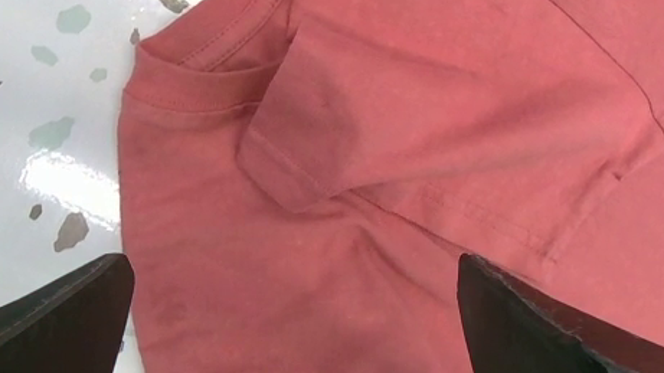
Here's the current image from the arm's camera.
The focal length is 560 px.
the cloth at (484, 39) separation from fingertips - 7.0 in
